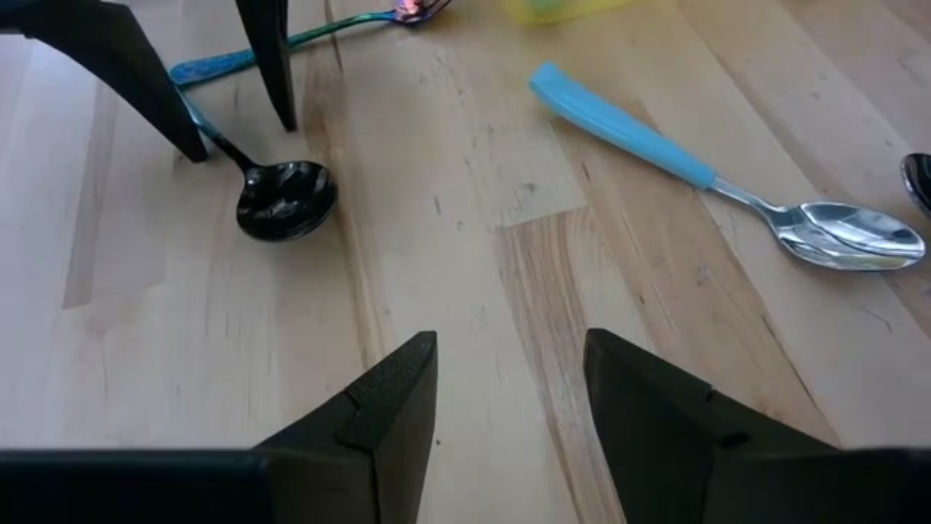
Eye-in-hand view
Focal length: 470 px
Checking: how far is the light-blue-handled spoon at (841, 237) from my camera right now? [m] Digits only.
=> 0.161
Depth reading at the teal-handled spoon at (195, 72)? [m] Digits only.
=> 0.247
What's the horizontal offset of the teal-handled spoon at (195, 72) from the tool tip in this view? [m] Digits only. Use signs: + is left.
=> 0.156
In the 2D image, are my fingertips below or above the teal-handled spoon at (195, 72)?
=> below
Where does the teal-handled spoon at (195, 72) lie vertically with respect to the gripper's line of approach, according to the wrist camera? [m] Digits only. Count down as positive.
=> -0.068
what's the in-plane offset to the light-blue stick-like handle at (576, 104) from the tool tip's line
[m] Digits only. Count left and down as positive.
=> [-0.035, -0.052]
